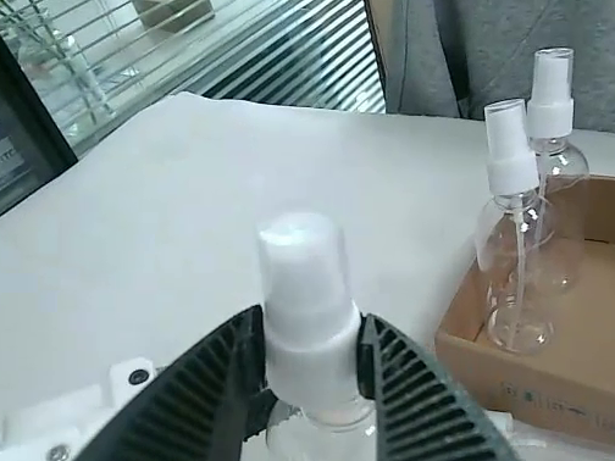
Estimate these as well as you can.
For this image, determine the depth of pixel (104, 154). I need it in cm.
I'd say 74.1 centimeters.
Camera-to-pixel (336, 303) range (cm)?
The camera is 12.5 centimeters from pixel (336, 303).
For this image, is pixel (67, 384) less than 80 centimeters away from the camera? Return a boolean.
true
Can you tell if pixel (514, 327) is more than 20 centimeters away from the camera? Return a boolean.
true
If you stretched a string from pixel (67, 384) straight to pixel (104, 154), how long would it be (cm)?
It's about 39.5 centimeters.
How far off is pixel (491, 48) from whoever took this picture (cm)?
Roughly 55.0 centimeters.
